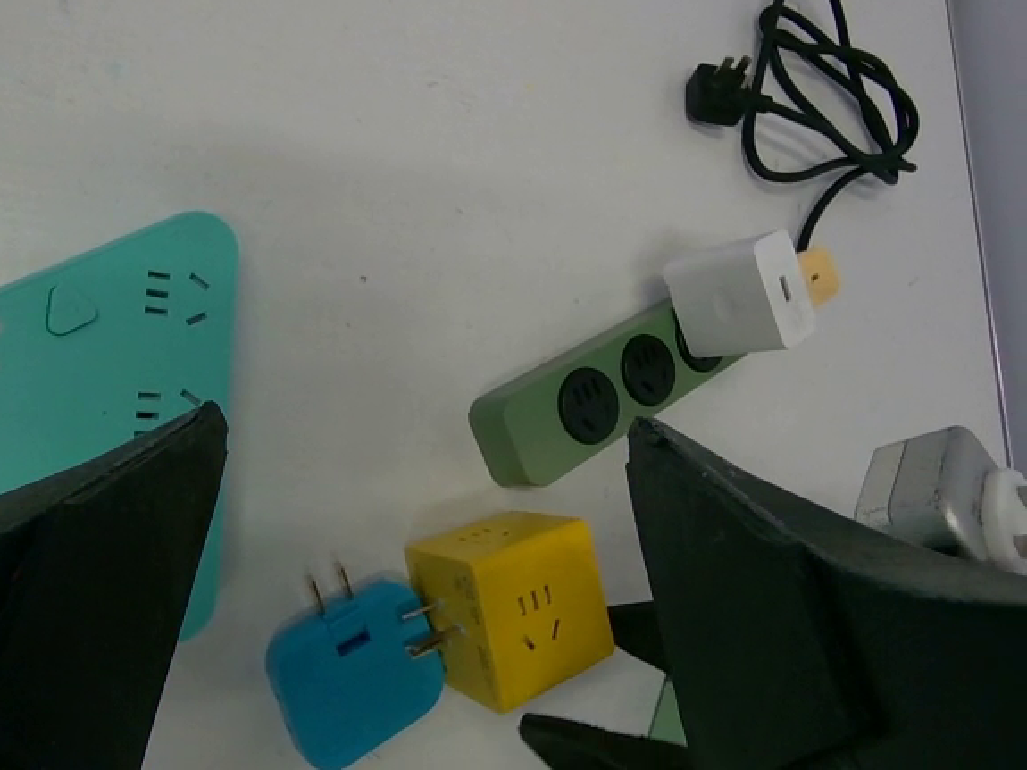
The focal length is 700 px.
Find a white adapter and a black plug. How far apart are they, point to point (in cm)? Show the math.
White adapter: pixel (738, 295), depth ≈ 33.4 cm
Black plug: pixel (718, 99), depth ≈ 43.1 cm
Difference across the image ≈ 13.2 cm
Depth difference = 43.1 - 33.4 = 9.7 cm
Straight-line distance = √(difference across the image² + depth difference²) = √(13.2² + 9.7²) = 16.4 cm
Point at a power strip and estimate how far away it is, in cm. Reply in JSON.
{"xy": [545, 422], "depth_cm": 32.2}
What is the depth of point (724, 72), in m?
0.426
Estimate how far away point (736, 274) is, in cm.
33.1
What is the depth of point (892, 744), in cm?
6.4
